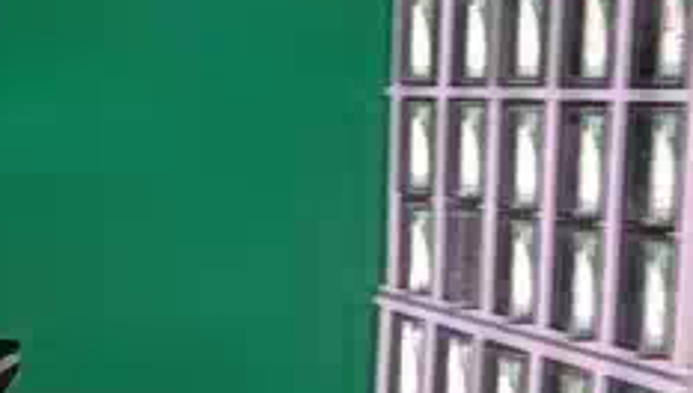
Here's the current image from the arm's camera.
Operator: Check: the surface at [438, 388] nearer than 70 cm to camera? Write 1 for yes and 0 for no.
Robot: 1
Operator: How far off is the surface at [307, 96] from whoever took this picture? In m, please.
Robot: 0.457
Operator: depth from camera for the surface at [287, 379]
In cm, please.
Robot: 48.3
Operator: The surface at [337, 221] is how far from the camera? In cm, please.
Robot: 49.5
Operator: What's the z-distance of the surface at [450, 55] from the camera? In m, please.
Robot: 0.469
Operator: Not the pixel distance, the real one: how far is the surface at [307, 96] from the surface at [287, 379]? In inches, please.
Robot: 8.2
